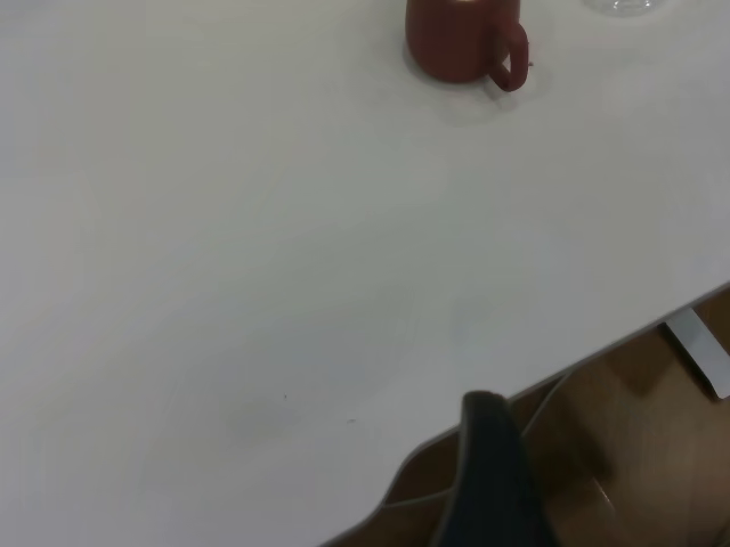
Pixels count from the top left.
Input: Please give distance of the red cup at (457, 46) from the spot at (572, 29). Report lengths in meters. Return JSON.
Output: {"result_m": 0.130}
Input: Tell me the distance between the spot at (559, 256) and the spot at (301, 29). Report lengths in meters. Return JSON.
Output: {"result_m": 0.306}
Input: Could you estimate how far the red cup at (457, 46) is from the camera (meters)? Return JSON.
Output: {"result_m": 0.545}
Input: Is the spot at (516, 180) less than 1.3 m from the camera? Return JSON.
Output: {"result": true}
